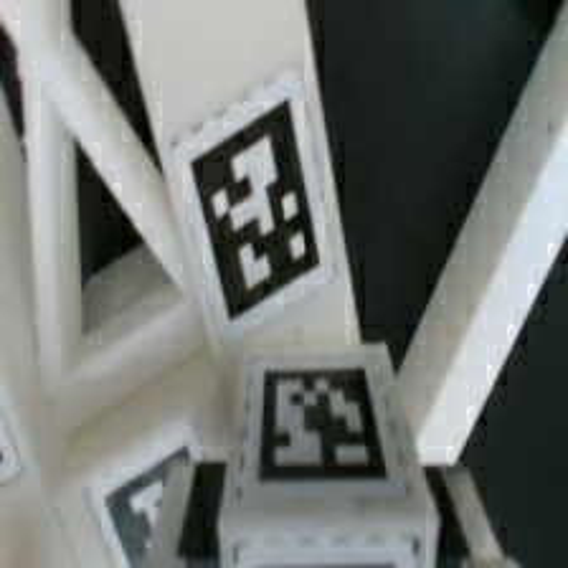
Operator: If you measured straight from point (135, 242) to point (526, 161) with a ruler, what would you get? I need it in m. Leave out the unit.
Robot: 0.170
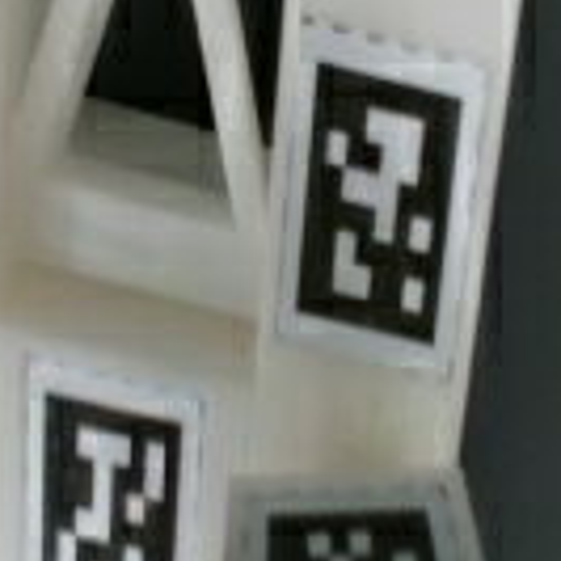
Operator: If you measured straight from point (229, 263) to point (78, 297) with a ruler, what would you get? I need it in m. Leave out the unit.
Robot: 0.022
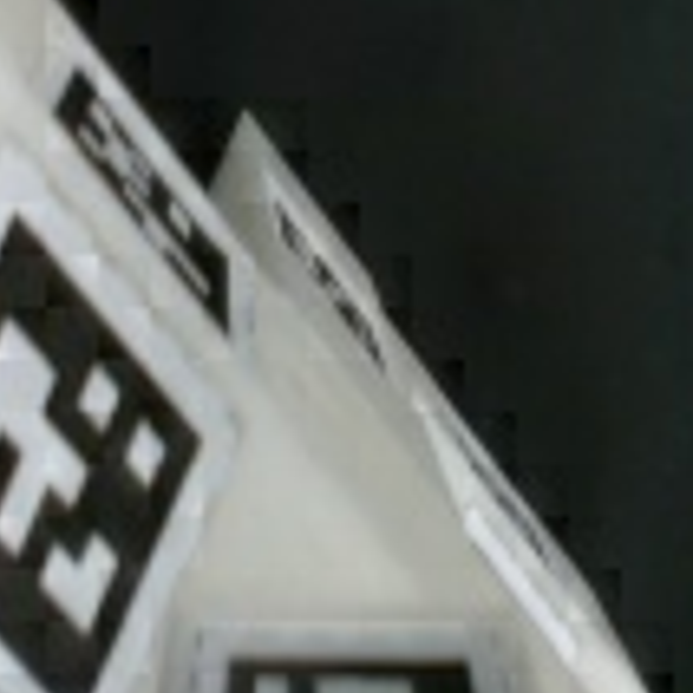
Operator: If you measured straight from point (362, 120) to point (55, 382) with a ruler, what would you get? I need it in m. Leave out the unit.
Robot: 0.105
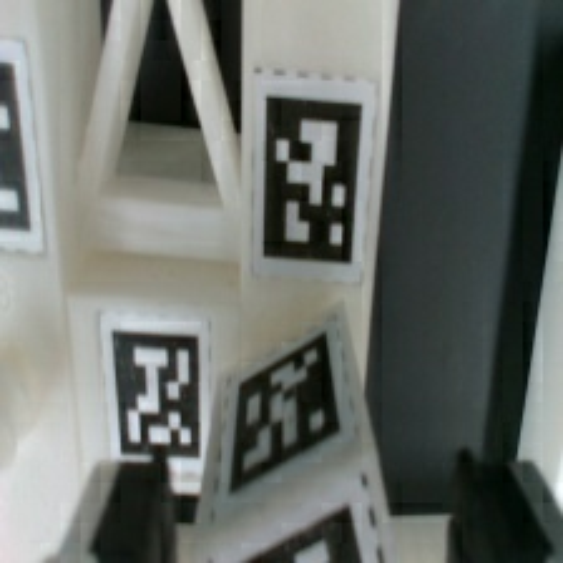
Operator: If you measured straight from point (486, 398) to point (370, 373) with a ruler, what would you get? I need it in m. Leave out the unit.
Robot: 0.064
